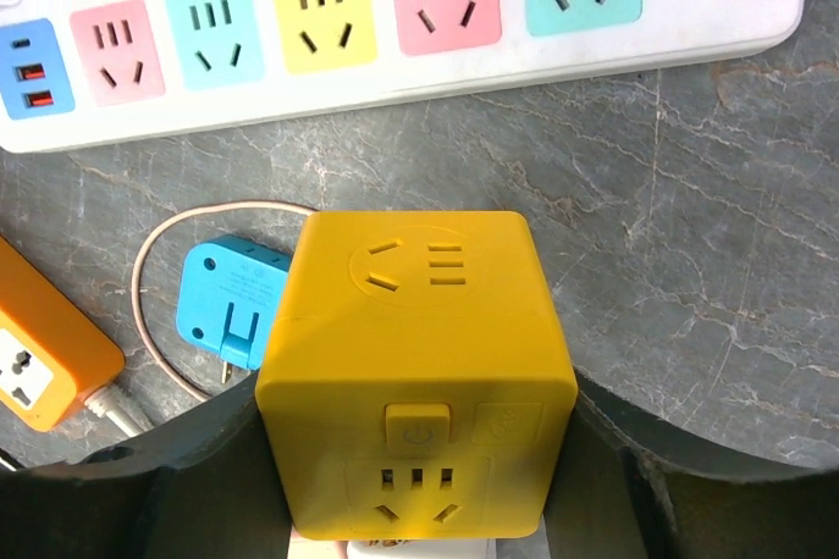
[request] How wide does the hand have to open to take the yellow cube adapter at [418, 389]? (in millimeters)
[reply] About 56 mm.
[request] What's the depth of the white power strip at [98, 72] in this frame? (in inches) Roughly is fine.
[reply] About 8 in.
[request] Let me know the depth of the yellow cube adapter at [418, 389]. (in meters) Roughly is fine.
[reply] About 0.09 m.
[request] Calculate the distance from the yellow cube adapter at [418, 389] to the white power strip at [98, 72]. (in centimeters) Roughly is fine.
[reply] About 19 cm.
